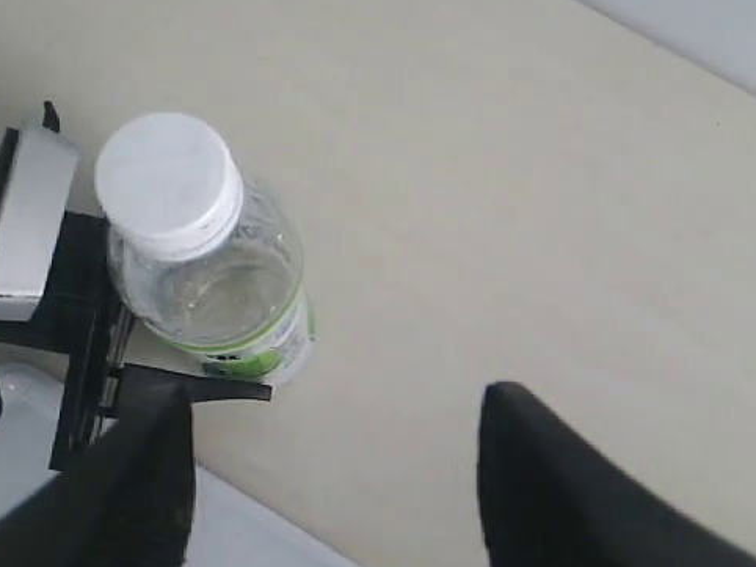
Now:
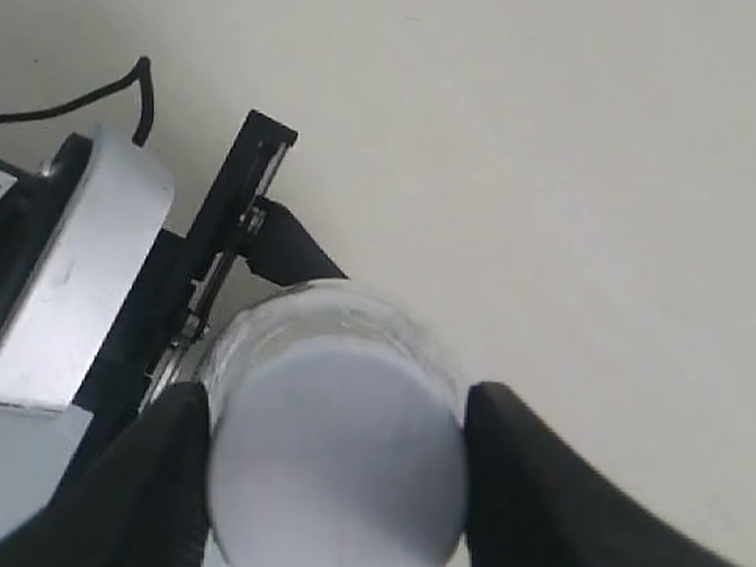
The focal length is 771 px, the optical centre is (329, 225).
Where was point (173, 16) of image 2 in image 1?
[75, 91]
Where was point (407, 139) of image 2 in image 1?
[277, 132]
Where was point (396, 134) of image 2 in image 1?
[268, 131]
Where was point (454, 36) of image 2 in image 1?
[294, 50]
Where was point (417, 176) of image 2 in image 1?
[292, 157]
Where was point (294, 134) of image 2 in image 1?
hidden
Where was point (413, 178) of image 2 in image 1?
[289, 159]
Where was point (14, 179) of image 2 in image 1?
out of view
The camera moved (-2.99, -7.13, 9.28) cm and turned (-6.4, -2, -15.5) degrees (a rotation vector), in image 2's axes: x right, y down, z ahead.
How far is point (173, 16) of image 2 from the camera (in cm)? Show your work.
Same point in image 1: (75, 91)
Lens distortion: small
Without the rotation = (75, 91) rotated by (6.4, 2, 15.5) degrees = (154, -59)
Shift in y = -59 - 16 = -75 px
Pixels from centre = -59 - 225 = -284 px
Depth = (focal length * move down - pixels from centre * move ahead) / shift = (771 * (-7.13) - (-284) * 9.28) / (-75) = (-5497.23 - (-2635.52)) / (-75) = -2861.71 / (-75) = 38.2 cm
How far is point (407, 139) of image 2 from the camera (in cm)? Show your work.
Same point in image 1: (277, 132)
Lens distortion: small
Without the rotation = (277, 132) rotated by (6.4, 2, 15.5) degrees = (342, 37)
Shift in y = 37 - 139 = -102 px
Pixels from centre = 37 - 225 = -188 px
Depth = (focal length * move down - pixels from centre * move ahead) / shift = (771 * (-7.13) - (-188) * 9.28) / (-102) = (-5497.23 - (-1744.64)) / (-102) = -3752.59 / (-102) = 36.8 cm
